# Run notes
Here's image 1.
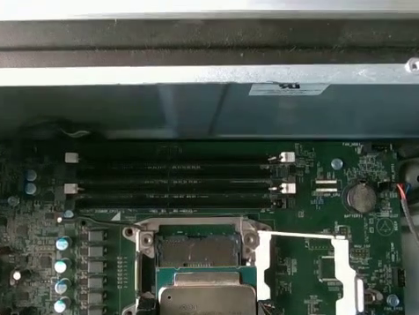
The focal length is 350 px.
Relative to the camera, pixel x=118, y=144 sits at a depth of 24.4 cm.
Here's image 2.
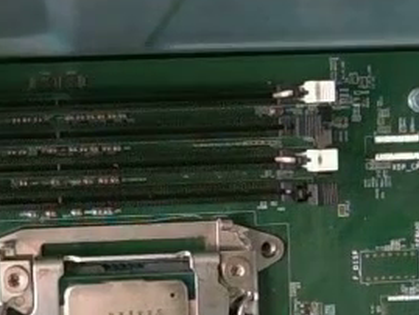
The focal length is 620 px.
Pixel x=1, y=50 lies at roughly 18.7 cm from the camera.
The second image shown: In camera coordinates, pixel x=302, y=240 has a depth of 21.1 cm.
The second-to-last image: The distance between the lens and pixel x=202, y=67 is 9.9 cm.
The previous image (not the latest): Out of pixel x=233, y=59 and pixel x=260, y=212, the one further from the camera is pixel x=260, y=212.
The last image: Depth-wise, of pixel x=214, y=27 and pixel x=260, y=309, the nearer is pixel x=214, y=27.
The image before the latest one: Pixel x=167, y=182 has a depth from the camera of 24.1 cm.
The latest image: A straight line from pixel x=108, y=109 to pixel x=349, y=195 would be 8.4 cm long.
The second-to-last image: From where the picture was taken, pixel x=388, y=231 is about 24.9 cm away.
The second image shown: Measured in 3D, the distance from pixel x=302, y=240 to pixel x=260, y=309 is 2.6 cm.
